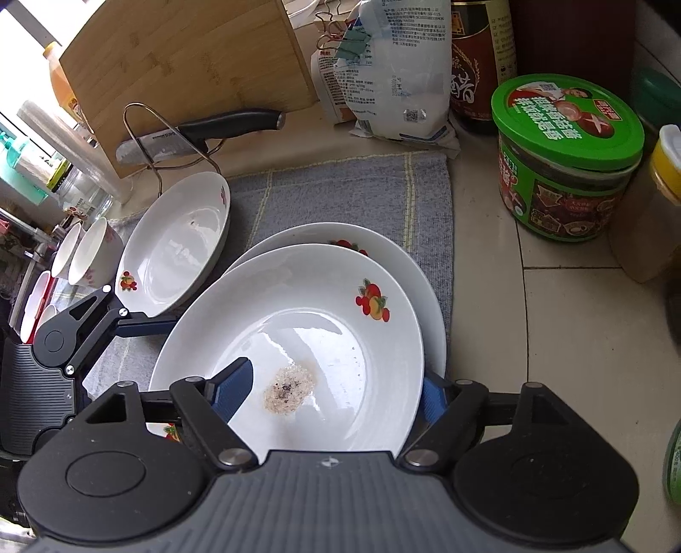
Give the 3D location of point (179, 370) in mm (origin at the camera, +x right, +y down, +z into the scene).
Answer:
(-93, 48, 177)

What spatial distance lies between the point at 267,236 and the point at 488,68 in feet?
0.76

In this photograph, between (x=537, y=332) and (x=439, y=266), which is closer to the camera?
(x=537, y=332)

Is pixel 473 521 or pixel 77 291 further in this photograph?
pixel 77 291

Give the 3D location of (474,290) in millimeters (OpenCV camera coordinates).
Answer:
(91, -1, 186)

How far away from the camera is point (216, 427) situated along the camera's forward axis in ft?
0.22

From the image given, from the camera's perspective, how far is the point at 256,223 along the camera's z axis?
0.29 metres

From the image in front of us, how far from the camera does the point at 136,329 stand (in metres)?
0.20

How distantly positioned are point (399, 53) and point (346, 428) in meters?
0.25

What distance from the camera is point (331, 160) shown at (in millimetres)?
283

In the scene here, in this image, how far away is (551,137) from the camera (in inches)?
4.70

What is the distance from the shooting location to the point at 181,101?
10.89 inches

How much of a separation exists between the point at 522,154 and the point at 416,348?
0.12m

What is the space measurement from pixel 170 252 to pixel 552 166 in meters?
0.36

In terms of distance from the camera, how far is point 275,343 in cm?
17.2

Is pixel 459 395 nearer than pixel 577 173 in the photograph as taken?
Yes

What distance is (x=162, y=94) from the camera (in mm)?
273

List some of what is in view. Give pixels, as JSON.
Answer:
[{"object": "wire stand", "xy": [175, 130]}]
